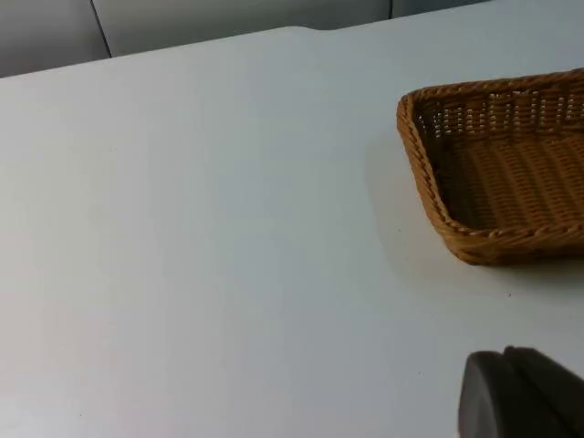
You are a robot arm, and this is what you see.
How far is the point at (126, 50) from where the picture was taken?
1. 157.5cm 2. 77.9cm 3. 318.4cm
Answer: 2
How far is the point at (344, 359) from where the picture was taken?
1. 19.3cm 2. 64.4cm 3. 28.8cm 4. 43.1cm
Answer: 4
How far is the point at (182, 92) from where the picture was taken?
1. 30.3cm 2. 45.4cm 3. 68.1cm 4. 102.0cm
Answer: 3
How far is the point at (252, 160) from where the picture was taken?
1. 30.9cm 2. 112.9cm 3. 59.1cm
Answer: 3
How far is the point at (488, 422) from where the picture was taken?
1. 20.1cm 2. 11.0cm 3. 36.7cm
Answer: 2
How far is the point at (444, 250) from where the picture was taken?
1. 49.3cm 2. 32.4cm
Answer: 1
